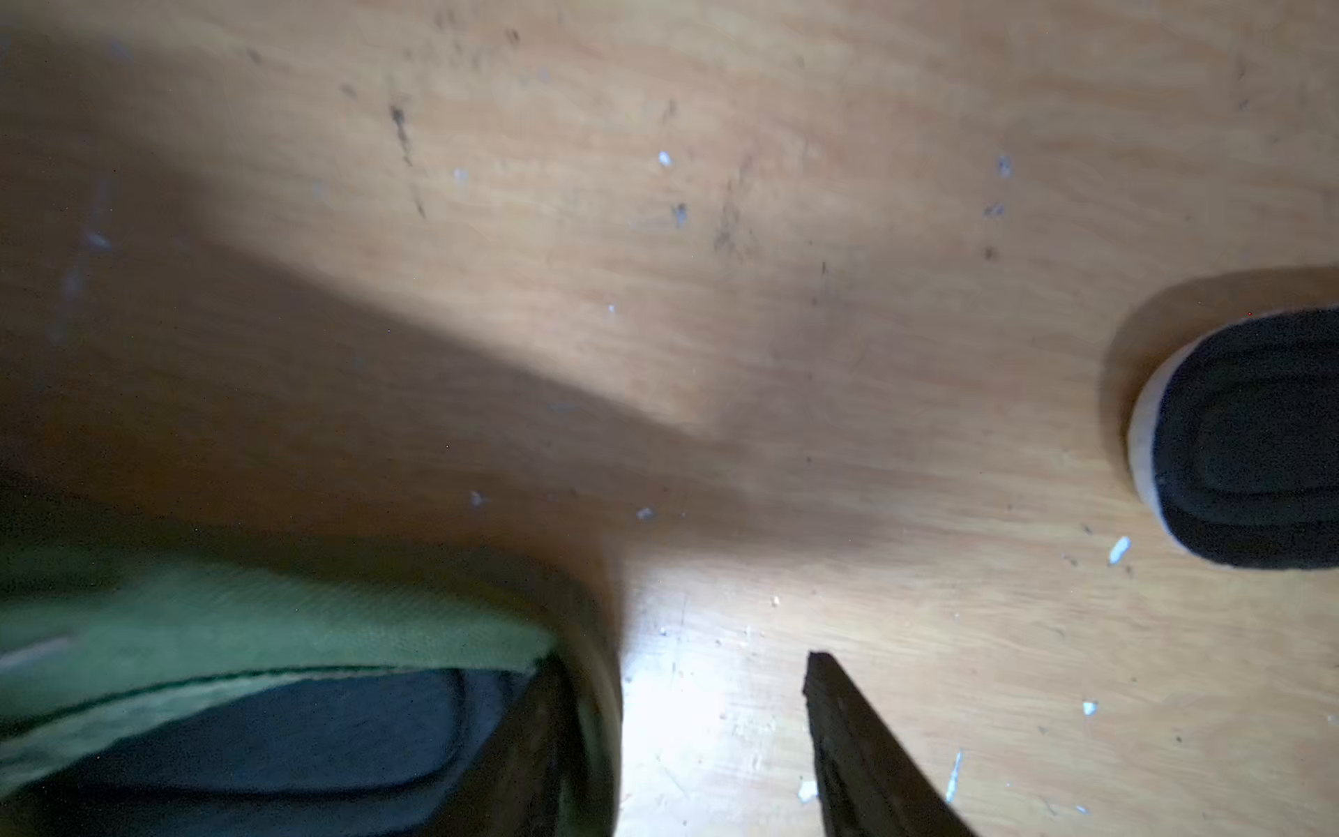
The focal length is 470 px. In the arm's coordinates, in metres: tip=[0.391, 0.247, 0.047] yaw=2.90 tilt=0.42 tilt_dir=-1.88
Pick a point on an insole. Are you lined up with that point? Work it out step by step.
Insole: at (275, 732)
Where the gripper would land: (672, 604)
Offset right in the picture ≈ -0.104 m
Offset up in the picture ≈ -0.030 m
Picture right, in the arm's axes = (cos(yaw), sin(yaw)) = (cos(2.90), sin(2.90)) = (-0.971, 0.239)
Picture up, in the arm's axes = (-sin(yaw), cos(yaw)) = (-0.239, -0.971)
Move = offset right · picture right + offset up · picture up = -0.104 · (-0.971, 0.239) + (-0.030) · (-0.239, -0.971) = (0.108, 0.004) m
New position = tip + move = (0.391, 0.247) + (0.108, 0.004) = (0.499, 0.251) m
Distance to move = √(0.108² + 0.004²) = 0.108 m
Lined up (within 0.02 m)? 0.108 ≥ 0.02, so no
